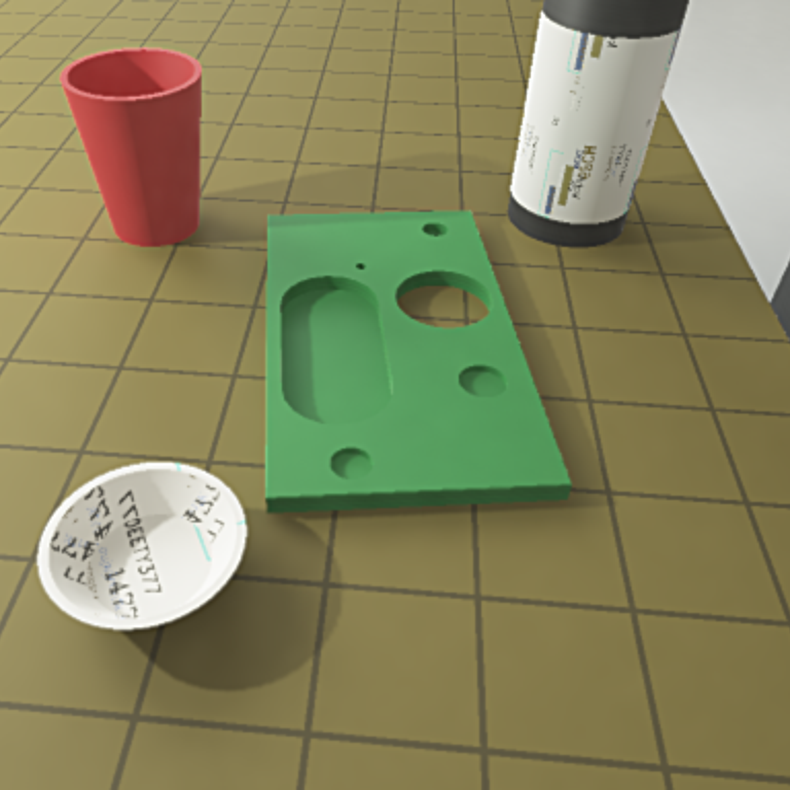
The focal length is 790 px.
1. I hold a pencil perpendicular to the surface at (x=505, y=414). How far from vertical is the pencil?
around 0°
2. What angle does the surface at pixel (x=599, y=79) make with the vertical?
around 0°
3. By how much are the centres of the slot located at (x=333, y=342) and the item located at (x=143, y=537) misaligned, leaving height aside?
around 13 centimeters
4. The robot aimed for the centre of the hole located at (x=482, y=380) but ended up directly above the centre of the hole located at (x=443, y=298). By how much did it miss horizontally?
around 6 centimeters
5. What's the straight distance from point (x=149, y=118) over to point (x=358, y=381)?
around 16 centimeters
